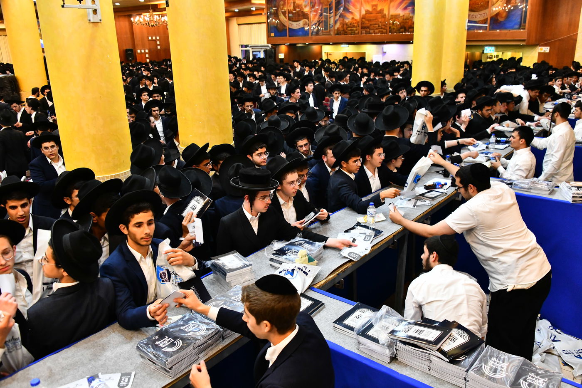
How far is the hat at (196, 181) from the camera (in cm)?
322.0
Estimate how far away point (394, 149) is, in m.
4.277
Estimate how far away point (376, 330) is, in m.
1.966
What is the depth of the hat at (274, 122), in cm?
520.0
